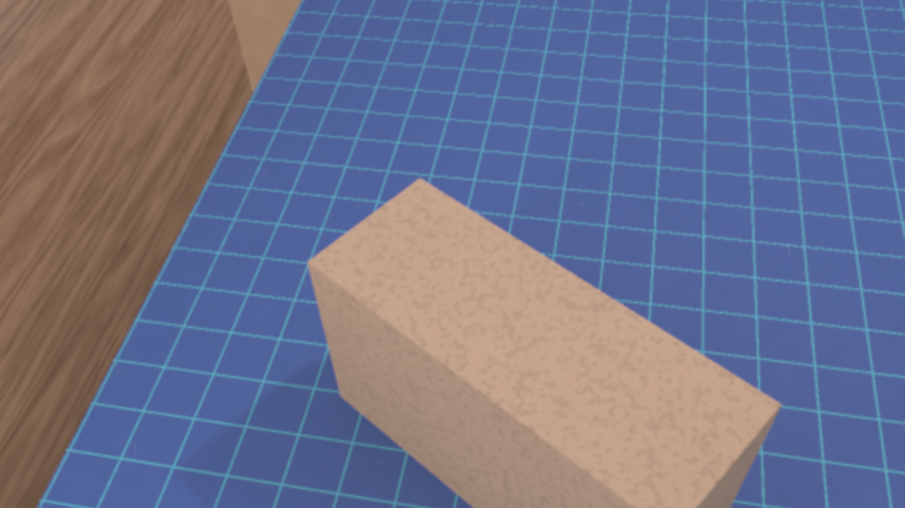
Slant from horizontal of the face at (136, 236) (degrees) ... 90°
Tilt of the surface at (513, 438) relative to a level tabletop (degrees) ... 90°
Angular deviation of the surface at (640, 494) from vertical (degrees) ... 90°
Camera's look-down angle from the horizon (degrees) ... 47°
